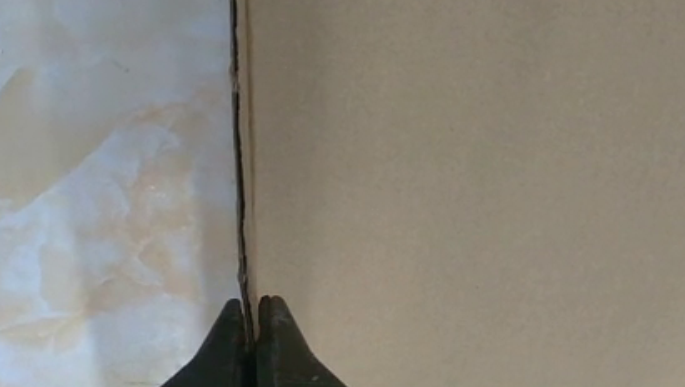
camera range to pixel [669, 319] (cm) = 23
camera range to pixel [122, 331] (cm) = 19
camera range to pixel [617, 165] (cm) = 20
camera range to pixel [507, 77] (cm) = 17
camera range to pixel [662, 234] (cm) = 21
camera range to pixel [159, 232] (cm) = 18
